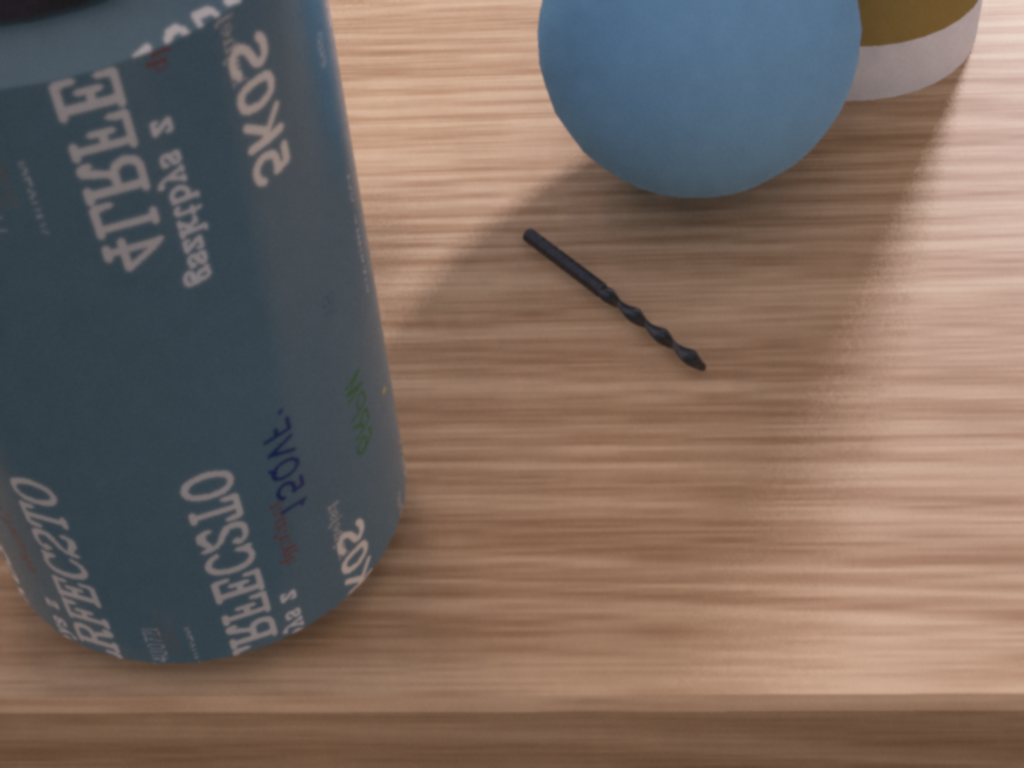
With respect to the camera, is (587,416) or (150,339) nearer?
(150,339)

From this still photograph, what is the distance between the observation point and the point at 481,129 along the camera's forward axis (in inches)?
14.85

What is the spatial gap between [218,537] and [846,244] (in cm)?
15.6

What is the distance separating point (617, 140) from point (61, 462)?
0.450 ft

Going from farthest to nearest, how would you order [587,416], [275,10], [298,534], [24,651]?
[587,416]
[24,651]
[298,534]
[275,10]

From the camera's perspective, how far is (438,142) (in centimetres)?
37.5

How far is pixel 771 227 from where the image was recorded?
1.143ft

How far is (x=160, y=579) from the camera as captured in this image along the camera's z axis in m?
0.257

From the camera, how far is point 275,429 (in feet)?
0.799

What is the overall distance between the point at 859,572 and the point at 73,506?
0.439 feet

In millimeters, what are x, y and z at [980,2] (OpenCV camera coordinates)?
(108, -88, 378)

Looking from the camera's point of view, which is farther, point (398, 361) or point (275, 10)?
point (398, 361)

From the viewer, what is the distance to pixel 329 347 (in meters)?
0.245

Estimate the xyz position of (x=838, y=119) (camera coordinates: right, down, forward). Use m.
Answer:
(0.074, -0.060, 0.372)

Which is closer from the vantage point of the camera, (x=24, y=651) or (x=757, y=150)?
(x=24, y=651)

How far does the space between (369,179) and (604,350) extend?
0.076 metres

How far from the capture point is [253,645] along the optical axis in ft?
0.899

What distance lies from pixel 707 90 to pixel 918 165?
0.071m

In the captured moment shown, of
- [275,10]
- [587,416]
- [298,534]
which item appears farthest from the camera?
[587,416]

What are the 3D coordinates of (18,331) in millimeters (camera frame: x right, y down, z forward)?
(-66, -7, 217)

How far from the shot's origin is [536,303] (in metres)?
0.337

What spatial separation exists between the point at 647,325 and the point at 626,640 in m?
0.074

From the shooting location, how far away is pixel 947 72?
380 mm
